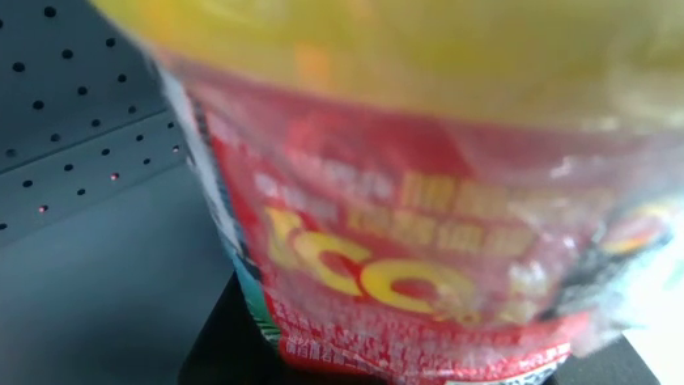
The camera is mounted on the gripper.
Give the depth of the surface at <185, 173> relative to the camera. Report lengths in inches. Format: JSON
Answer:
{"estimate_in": 15.1}
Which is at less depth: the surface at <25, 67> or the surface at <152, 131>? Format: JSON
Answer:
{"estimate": "surface at <25, 67>"}
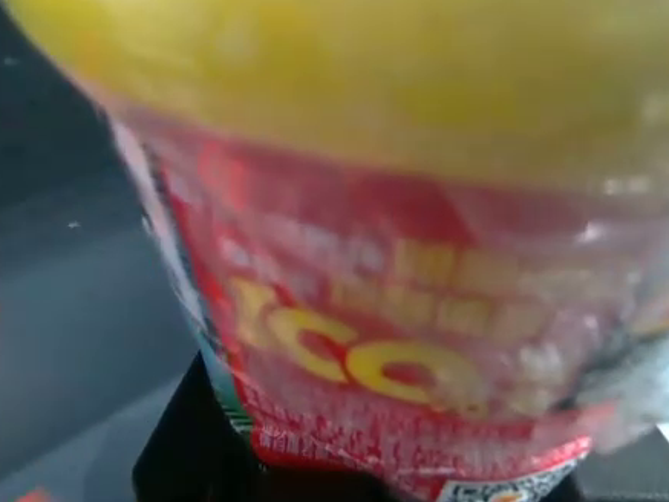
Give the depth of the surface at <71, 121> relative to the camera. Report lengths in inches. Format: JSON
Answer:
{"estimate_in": 10.0}
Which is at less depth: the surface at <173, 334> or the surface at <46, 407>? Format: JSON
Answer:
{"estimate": "surface at <46, 407>"}
